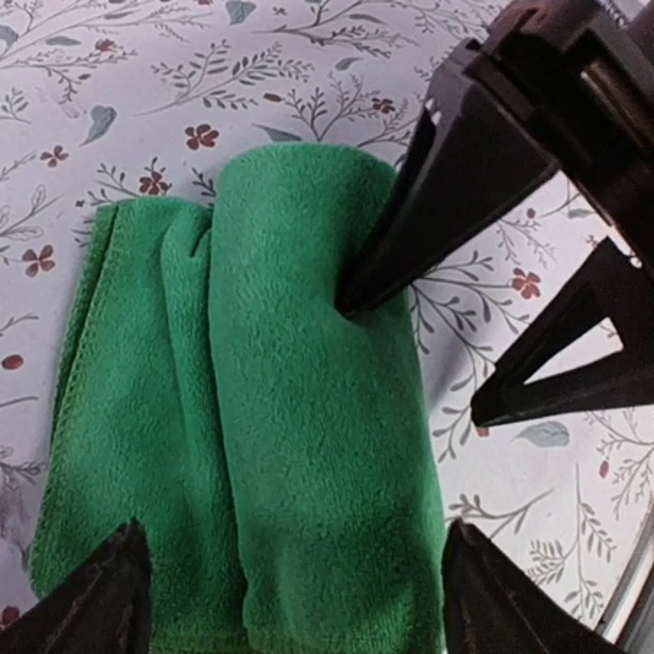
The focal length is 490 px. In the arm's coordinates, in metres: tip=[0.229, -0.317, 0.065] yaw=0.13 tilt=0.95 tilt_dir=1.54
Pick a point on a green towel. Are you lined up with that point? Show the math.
Green towel: pixel (278, 481)
Going straight down, the gripper lands at: (283, 549)
Error right in the picture ≈ -0.002 m
Error up in the picture ≈ 0.017 m
Picture right, in the arm's axes = (cos(yaw), sin(yaw)) = (cos(0.13), sin(0.13)) = (0.992, 0.130)
Picture up, in the arm's axes = (-sin(yaw), cos(yaw)) = (-0.130, 0.992)
Move = error right * picture right + error up * picture up = -0.002 * (0.992, 0.130) + 0.017 * (-0.130, 0.992) = (-0.004, 0.017) m
New position = tip + move = (0.229, -0.317) + (-0.004, 0.017) = (0.225, -0.300) m
Length of the move = sqrt((-0.004)^2 + 0.017^2) = 0.017 m
Lined up (within 0.02 m)? 0.017 < 0.02, so yes
